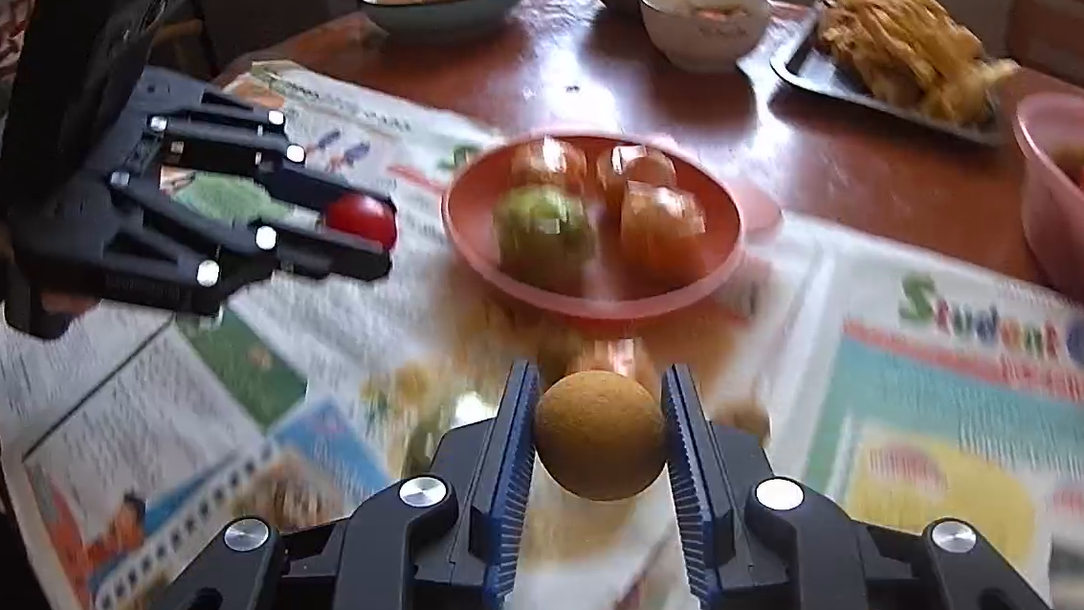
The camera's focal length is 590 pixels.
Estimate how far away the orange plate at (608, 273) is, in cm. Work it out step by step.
Real size ≈ 14.7 cm
Edge pixels: (443, 218), (744, 238)
Apparent size = √((744 − 443)² + (238 − 218)²) = 302 px
Distance from the camera = focal length × real size ÷ apparent size = 590 × 14.7 ÷ 302 = 28.7 cm
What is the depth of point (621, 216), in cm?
29.6
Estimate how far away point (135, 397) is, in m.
0.21
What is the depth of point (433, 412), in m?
0.23
